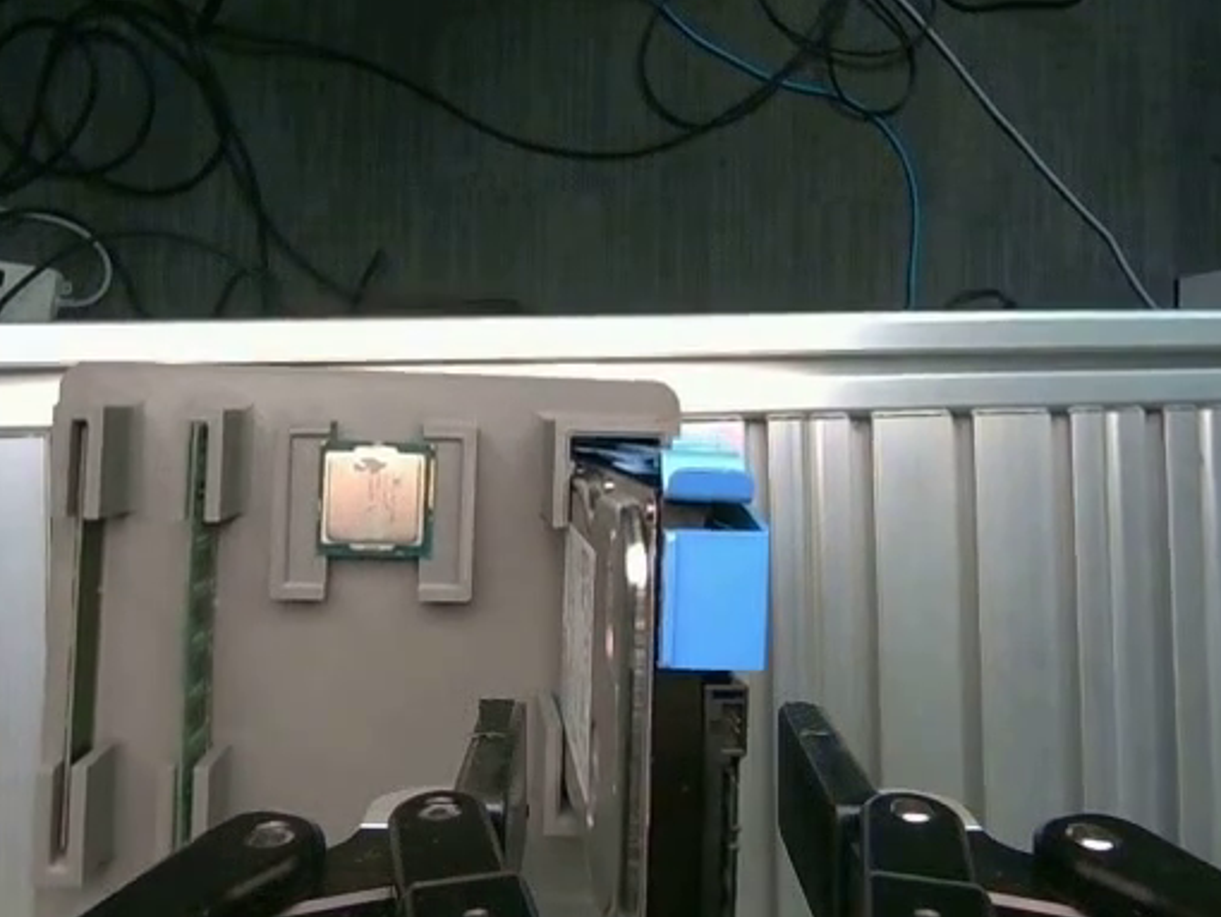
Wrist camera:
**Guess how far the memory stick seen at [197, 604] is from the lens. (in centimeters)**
29.4 centimeters

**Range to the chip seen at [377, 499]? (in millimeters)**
307 millimeters

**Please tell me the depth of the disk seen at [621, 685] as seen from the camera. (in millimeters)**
187 millimeters

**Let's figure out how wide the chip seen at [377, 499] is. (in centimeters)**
3.5 centimeters

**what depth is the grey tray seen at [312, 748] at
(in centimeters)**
31.2 centimeters

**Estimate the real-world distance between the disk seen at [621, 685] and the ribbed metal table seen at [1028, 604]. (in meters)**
0.229 meters

